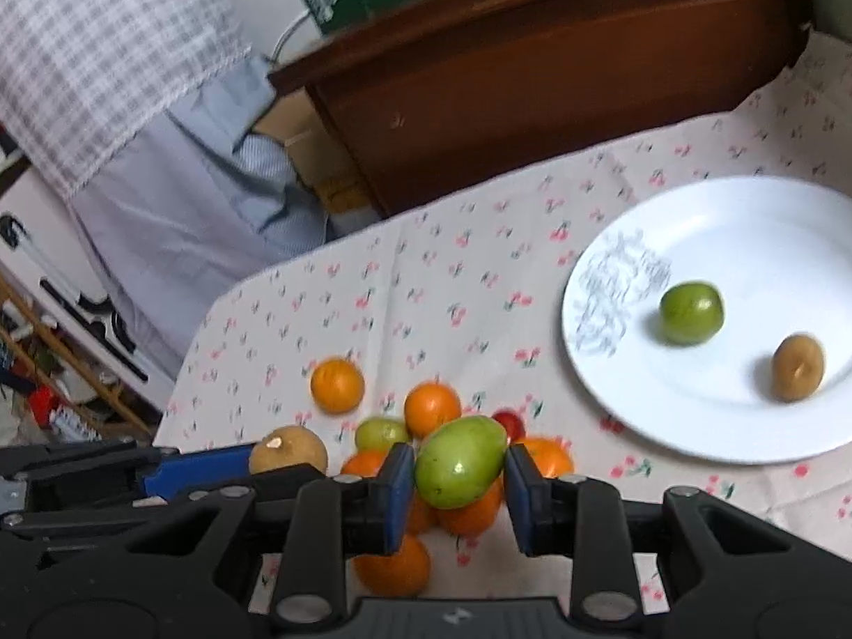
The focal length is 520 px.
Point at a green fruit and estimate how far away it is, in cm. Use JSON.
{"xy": [460, 458], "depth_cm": 14.0}
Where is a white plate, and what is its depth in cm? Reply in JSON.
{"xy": [793, 256], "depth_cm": 25.1}
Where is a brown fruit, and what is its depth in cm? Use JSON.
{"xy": [797, 360], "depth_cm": 18.8}
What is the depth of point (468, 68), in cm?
40.5
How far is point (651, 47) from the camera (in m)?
0.359
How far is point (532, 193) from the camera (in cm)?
39.8
